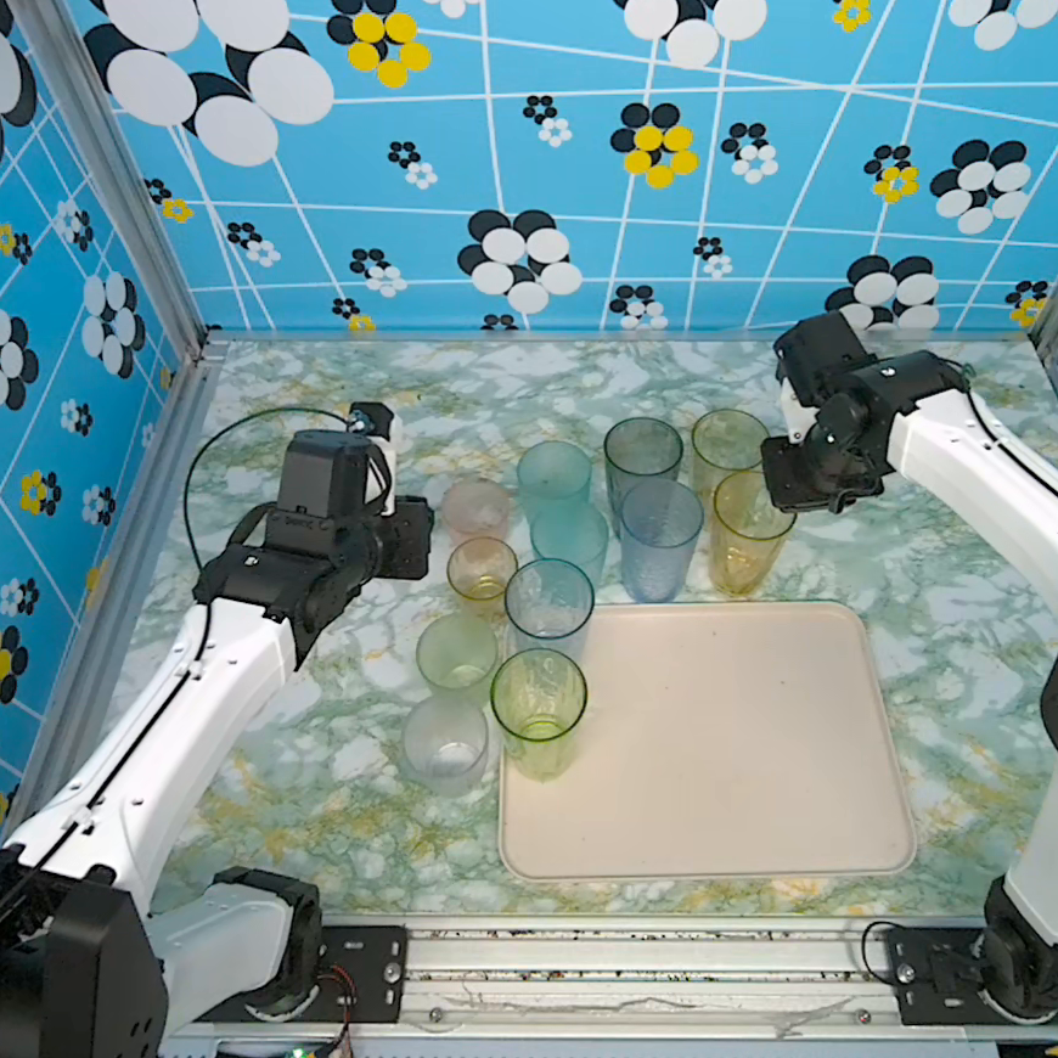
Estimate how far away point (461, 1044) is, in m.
0.728
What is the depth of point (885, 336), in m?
1.269
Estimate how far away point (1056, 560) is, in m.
0.522
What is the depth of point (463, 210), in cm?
111.0
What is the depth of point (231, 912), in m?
0.600
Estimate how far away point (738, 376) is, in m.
1.186
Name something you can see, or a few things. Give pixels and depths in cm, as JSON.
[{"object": "short green cup", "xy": [456, 650], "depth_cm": 93.5}, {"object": "short pink dimpled cup", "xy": [473, 507], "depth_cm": 101.4}, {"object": "aluminium base rail", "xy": [707, 1017], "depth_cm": 74.2}, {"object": "blue tall dimpled cup", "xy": [657, 515], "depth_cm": 94.5}, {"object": "short yellow cup", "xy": [480, 569], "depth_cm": 97.3}, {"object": "grey tall glass", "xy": [643, 449], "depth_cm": 96.4}]
